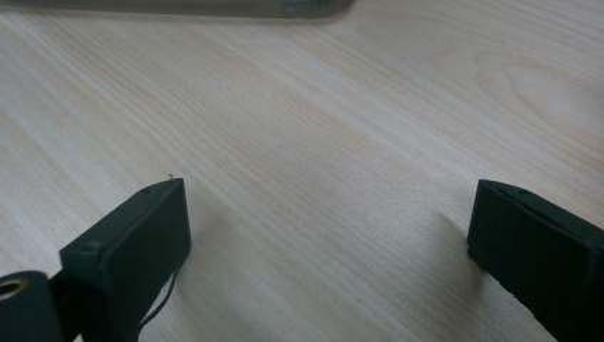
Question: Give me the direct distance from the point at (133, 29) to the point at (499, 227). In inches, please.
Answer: About 6.7 in.

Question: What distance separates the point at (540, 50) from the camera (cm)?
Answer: About 14.1 cm.

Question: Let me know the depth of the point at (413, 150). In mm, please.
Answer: About 117 mm.

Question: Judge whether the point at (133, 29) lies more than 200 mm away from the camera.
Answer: Nope.

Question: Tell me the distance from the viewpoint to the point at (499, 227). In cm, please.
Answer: About 7.4 cm.

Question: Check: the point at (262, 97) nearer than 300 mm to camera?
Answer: Yep.

